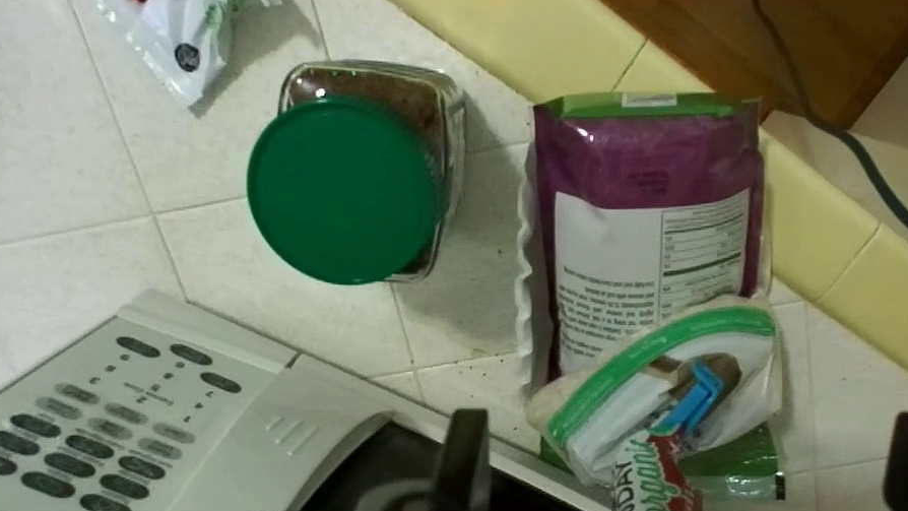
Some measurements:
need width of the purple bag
0.104 m
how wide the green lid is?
0.066 m
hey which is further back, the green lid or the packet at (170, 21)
the packet
